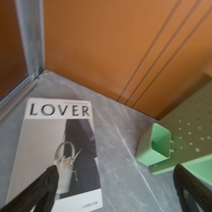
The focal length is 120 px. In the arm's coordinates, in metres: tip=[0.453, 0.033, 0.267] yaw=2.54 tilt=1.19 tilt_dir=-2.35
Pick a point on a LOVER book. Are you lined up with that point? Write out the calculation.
LOVER book: pixel (59, 146)
Spot straight below the gripper: (73, 194)
Offset right in the picture ≈ -0.050 m
Offset up in the picture ≈ 0.088 m
Picture right, in the arm's axes = (cos(yaw), sin(yaw)) = (cos(2.54), sin(2.54)) = (-0.824, 0.566)
Picture up, in the arm's axes = (-sin(yaw), cos(yaw)) = (-0.566, -0.824)
Move = offset right × picture right + offset up × picture up = -0.050 × (-0.824, 0.566) + 0.088 × (-0.566, -0.824) = (-0.009, -0.101) m
Goal = tip + move = (0.453, 0.033) + (-0.009, -0.101) = (0.444, -0.068) m
Distance to move = √((-0.009)² + (-0.101)²) = 0.101 m
Lined up (within 0.02 m)? 0.101 ≥ 0.02, so no
